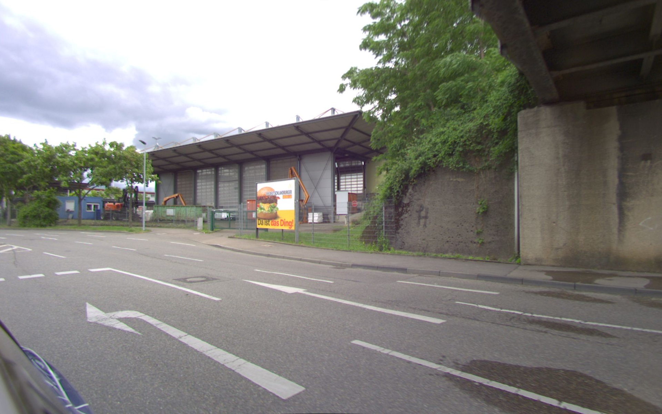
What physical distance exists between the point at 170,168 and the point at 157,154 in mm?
5604

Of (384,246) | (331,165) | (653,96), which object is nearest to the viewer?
(653,96)

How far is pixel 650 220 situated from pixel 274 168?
38.6 m

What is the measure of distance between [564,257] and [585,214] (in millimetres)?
1218

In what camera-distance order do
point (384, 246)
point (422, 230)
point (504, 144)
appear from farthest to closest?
point (384, 246) → point (422, 230) → point (504, 144)

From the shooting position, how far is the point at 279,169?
43315 millimetres

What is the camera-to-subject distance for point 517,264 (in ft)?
31.0

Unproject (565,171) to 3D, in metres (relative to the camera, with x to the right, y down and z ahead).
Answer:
(6.44, -0.89, 9.26)

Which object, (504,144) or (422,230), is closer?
(504,144)

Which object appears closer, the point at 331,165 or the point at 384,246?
the point at 384,246

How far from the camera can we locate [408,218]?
13.1 meters

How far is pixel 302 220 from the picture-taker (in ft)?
58.1

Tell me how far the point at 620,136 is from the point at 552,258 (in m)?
3.38

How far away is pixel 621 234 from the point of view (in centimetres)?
854

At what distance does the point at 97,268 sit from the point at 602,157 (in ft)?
43.8

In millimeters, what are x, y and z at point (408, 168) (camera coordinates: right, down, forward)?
(3155, -1391, 13173)

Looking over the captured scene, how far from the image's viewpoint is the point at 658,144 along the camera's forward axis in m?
8.14

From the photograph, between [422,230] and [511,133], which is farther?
[422,230]

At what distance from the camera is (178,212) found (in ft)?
124

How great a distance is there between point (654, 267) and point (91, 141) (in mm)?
44293

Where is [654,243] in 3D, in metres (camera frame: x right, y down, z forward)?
(7.79, 0.86, 8.16)

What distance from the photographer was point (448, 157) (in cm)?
1201

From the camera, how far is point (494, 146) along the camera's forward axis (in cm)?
1112
